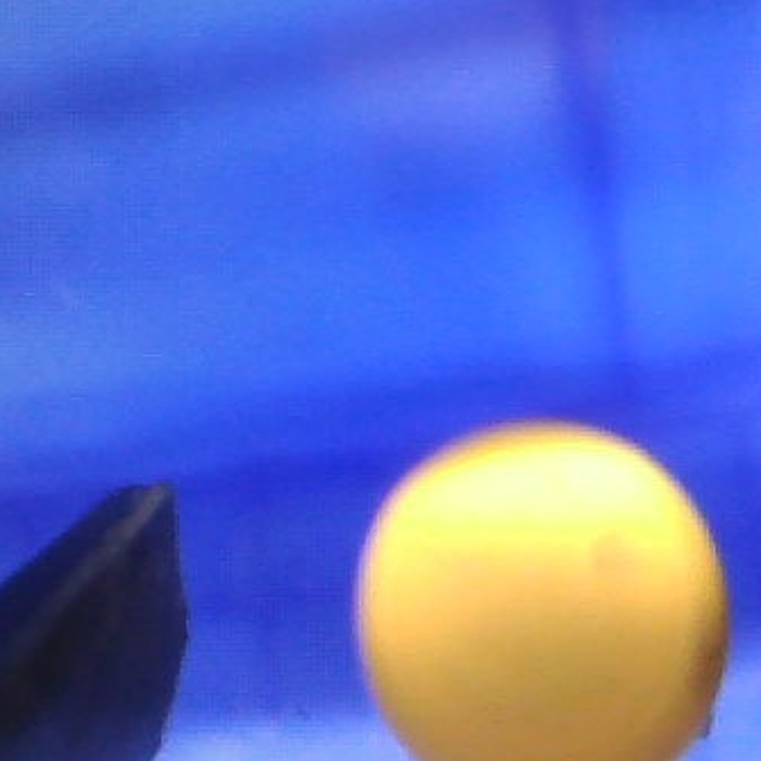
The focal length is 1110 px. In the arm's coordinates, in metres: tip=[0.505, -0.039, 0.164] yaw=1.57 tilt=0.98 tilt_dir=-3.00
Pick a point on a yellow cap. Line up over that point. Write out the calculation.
Yellow cap: pixel (544, 621)
Spot straight below the gripper: (485, 554)
Offset right in the picture: about 0.006 m
Offset up in the picture: about -0.009 m
Picture right, in the arm's axes = (cos(yaw), sin(yaw)) = (cos(1.57), sin(1.57)) = (0.001, 1.000)
Picture up, in the arm's axes = (-sin(yaw), cos(yaw)) = (-1.000, 0.001)
Move = offset right * picture right + offset up * picture up = 0.006 * (0.001, 1.000) + (-0.009) * (-1.000, 0.001) = (0.009, 0.006) m
Target = tip + move = (0.505, -0.039) + (0.009, 0.006) = (0.514, -0.033) m
Length of the move = sqrt(0.009^2 + 0.006^2) = 0.011 m
Lined up before moving (within 0.02 m)? 0.011 < 0.02, so yes
